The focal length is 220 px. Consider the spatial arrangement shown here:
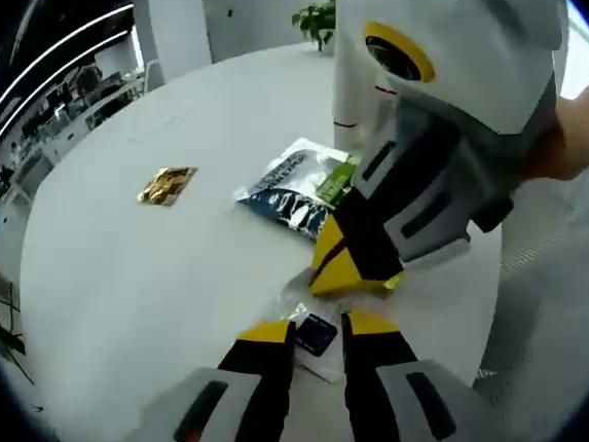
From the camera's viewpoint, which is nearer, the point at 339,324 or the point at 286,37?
the point at 339,324

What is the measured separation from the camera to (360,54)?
15.2 cm

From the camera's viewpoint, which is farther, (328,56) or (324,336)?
(328,56)

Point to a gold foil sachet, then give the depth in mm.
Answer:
(167,185), 228 mm

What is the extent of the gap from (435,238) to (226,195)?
0.605 feet

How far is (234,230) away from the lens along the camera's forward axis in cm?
18.0

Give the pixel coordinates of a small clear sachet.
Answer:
[316, 335]

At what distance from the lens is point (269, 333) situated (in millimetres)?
87

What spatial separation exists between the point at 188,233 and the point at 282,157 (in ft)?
0.414

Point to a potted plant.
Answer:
(318, 14)

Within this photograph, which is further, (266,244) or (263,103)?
(263,103)

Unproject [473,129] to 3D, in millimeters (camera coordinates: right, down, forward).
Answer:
(68, -35, 57)

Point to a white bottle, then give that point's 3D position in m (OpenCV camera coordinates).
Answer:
[350,91], at (0.053, -0.127, 0.183)

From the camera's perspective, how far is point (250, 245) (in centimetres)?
16.9

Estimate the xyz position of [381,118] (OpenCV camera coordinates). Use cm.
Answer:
(8.6, -10.2, 18.8)

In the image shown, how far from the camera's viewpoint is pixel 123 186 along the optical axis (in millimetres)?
245

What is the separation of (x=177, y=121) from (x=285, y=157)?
0.291m

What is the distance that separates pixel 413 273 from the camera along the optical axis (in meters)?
0.140

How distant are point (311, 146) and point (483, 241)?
8.33 inches

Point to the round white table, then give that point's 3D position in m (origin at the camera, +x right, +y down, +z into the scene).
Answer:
[125,277], at (-0.160, 0.054, 0.155)

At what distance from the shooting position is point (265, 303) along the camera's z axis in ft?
0.456

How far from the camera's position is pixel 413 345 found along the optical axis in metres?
0.108
